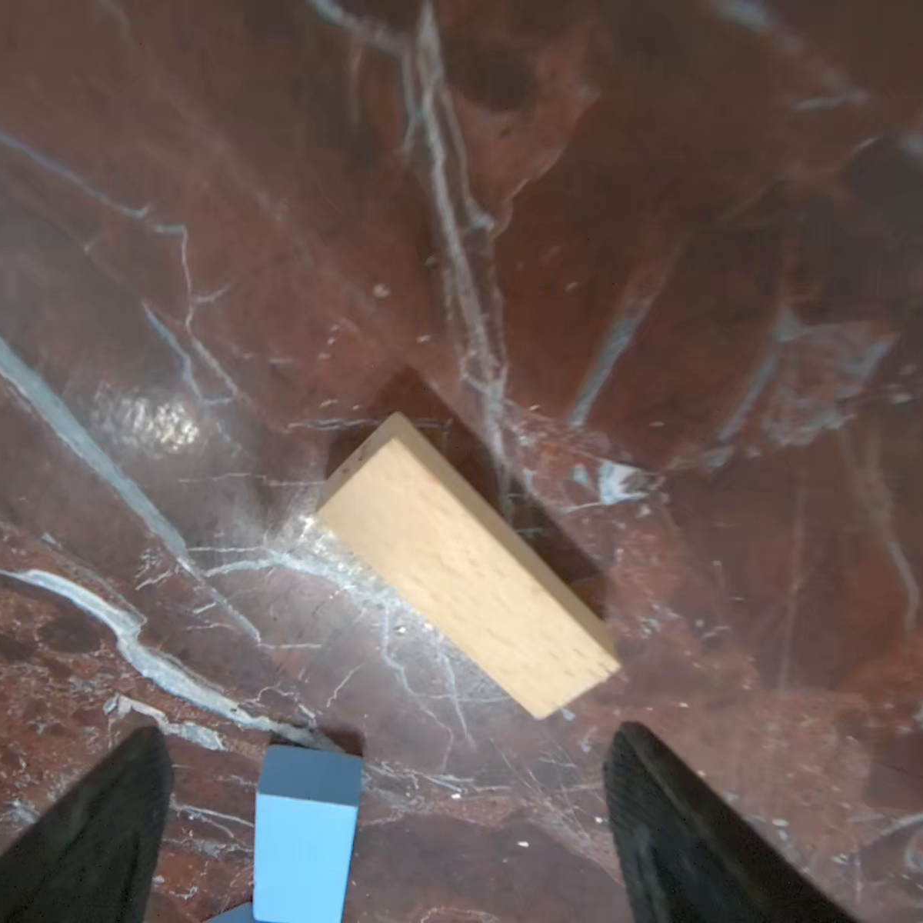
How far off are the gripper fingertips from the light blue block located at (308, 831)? about 7.7 centimeters
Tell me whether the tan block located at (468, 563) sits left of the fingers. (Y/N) N
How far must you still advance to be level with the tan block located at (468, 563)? about 2.8 centimeters
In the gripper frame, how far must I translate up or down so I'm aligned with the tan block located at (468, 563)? 1.9 centimeters up
